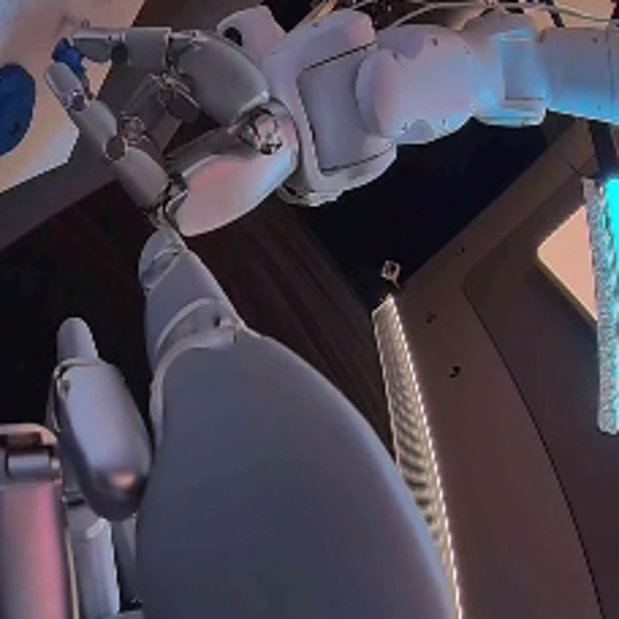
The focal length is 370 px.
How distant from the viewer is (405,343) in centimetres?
276.7

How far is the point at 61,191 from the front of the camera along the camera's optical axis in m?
0.390

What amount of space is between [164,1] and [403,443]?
2.252 metres

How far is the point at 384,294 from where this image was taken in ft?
10.473

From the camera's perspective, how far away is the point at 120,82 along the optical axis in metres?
0.352

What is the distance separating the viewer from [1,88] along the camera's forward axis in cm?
16.2

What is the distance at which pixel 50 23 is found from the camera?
0.182 metres

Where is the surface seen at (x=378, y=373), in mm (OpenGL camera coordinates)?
(499, -347, -2637)

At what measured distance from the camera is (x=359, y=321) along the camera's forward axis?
8.966ft

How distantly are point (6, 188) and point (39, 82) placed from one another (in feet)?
0.323

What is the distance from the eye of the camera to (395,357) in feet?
9.017

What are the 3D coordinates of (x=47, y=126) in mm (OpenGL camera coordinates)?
(-221, 147, -262)

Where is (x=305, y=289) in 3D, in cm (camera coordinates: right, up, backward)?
(-2.0, 8.6, -198.3)

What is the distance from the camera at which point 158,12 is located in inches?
12.68
